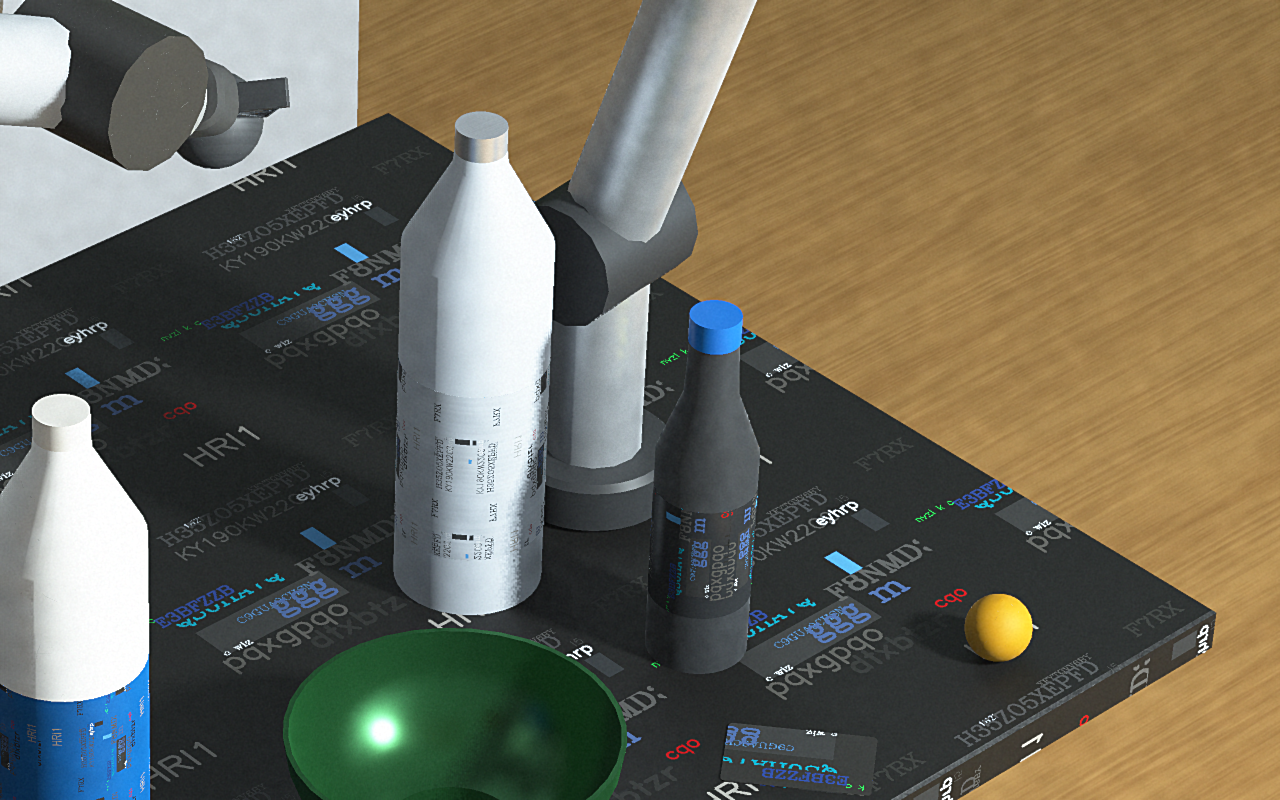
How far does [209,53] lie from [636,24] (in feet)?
5.808

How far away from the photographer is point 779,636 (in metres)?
3.188

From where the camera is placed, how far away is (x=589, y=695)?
303.1 cm

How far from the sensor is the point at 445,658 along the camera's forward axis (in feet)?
10.049

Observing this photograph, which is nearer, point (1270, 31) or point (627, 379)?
point (627, 379)

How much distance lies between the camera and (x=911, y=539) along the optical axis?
3.274 m

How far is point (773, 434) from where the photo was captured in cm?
336.0

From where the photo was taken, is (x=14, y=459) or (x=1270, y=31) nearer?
(x=14, y=459)

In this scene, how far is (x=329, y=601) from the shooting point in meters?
3.197

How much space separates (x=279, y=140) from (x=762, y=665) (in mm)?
1844

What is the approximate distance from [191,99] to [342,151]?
764mm

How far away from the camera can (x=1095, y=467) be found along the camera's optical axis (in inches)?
185.47

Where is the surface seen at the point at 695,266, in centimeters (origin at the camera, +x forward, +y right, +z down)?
(494.7, 5.1, -12.2)

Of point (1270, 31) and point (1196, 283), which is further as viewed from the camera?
point (1270, 31)

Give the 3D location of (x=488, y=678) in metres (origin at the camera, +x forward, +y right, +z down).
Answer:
(3.065, -0.086, 0.157)

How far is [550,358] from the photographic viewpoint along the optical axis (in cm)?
323.8

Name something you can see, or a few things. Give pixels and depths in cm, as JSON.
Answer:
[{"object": "card", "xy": [799, 759], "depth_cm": 309.1}]

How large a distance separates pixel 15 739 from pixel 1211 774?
168.6 cm
